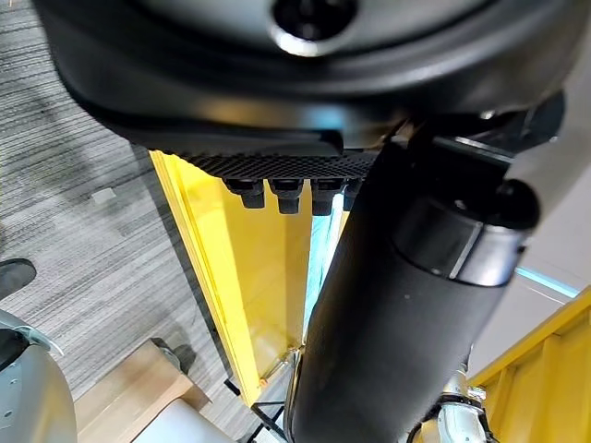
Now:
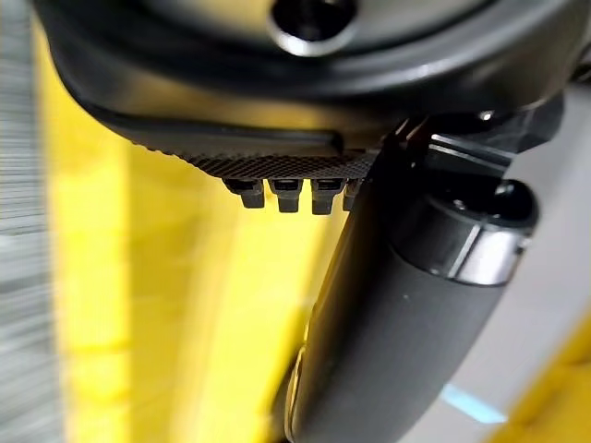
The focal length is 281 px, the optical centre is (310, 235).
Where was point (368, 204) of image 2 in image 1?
on the gripper
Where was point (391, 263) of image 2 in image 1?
on the gripper
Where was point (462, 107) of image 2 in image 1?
on the gripper
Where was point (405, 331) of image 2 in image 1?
on the gripper
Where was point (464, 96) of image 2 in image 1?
on the gripper
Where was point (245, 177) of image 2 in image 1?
on the gripper
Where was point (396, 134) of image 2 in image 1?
on the gripper
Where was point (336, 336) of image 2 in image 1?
on the gripper
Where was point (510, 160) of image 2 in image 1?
on the gripper
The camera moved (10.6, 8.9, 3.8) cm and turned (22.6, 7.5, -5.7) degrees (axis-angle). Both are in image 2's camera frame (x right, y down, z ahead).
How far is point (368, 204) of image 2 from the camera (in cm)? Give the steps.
Same point in image 1: it moves with the camera, so can't triangulate
Estimated depth: about 5.7 cm
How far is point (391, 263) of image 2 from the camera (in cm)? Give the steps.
Same point in image 1: it moves with the camera, so can't triangulate
Estimated depth: about 5.3 cm
